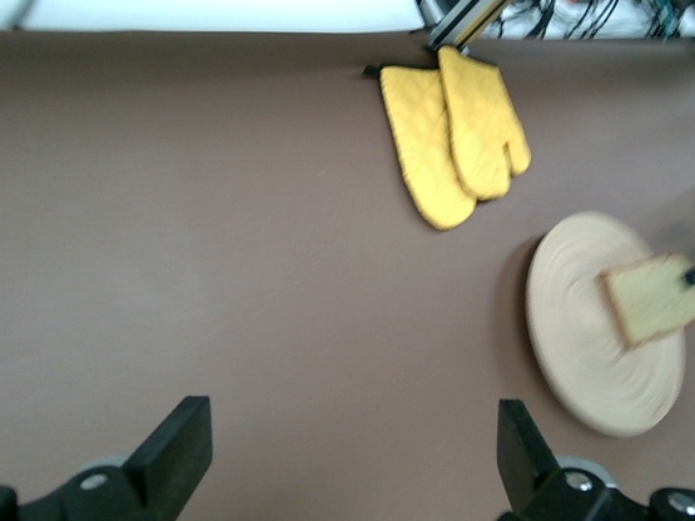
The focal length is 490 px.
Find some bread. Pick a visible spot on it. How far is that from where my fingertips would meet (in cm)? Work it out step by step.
Where the fingertips would meet: at (356, 409), depth ≈ 16.4 cm
Bread: at (651, 298), depth ≈ 70.1 cm
Forward = object depth - fingertip depth = 70.1 - 16.4 = 53.7 cm
Right of the fingertips ≈ 39.5 cm
Down from the fingertips ≈ 4.4 cm
Total distance = √(forward² + right² + down²) = √(53.7² + 39.5² + 4.4²) = 66.8 cm
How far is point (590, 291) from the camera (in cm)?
68.5
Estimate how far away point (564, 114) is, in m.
0.82
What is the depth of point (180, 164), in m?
0.49
